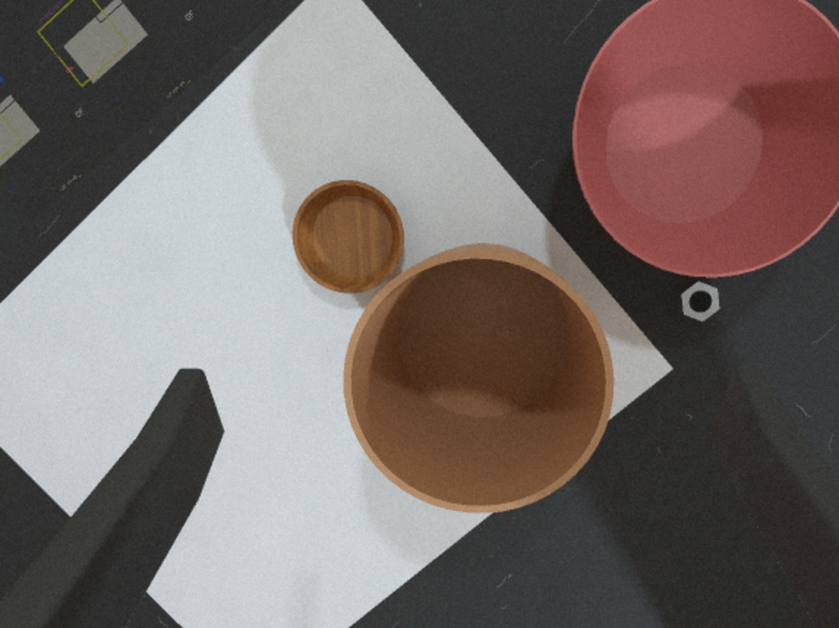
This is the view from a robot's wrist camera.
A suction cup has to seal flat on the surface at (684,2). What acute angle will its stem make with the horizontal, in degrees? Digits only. 12
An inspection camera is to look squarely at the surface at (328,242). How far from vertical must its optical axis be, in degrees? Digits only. 0
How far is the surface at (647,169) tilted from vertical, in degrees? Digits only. 90
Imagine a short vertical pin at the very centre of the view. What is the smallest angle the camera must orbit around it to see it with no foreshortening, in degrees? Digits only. 79
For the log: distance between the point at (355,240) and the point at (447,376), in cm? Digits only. 8
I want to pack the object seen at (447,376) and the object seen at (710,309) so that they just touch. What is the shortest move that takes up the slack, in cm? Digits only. 5
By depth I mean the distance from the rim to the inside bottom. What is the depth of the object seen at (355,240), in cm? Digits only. 1
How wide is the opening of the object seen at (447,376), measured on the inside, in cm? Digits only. 8
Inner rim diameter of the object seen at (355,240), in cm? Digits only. 5
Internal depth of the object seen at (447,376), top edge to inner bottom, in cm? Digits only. 9
